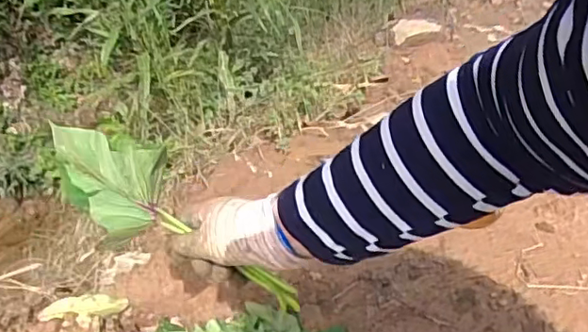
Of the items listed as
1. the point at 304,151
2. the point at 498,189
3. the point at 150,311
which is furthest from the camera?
the point at 304,151

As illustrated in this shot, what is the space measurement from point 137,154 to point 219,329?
49.4 cm

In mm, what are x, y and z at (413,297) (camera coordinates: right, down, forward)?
(200, 221, 979)

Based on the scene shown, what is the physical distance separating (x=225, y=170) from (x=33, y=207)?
1697mm

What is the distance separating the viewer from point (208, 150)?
1642 mm

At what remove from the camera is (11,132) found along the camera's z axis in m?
2.664

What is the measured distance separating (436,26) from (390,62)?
36.2 cm

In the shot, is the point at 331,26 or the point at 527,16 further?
the point at 527,16

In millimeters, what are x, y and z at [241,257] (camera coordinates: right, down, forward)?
(-44, 76, 486)

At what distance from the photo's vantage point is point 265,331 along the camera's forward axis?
912 millimetres

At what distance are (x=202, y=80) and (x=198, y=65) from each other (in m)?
0.046

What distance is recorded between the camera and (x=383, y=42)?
205.8 cm

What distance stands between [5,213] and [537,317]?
7.961 ft

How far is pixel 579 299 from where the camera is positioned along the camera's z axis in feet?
3.119

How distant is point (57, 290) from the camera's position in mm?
1309

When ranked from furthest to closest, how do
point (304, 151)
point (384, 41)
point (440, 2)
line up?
point (440, 2) → point (384, 41) → point (304, 151)

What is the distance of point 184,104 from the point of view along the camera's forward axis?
5.723ft

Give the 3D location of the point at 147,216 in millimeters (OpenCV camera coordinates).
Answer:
(-138, 47, 547)

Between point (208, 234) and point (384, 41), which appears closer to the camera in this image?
point (208, 234)

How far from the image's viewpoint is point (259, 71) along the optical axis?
67.87 inches

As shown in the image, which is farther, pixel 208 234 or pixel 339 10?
pixel 339 10

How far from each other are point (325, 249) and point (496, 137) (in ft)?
0.525

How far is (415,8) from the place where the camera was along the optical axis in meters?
2.283
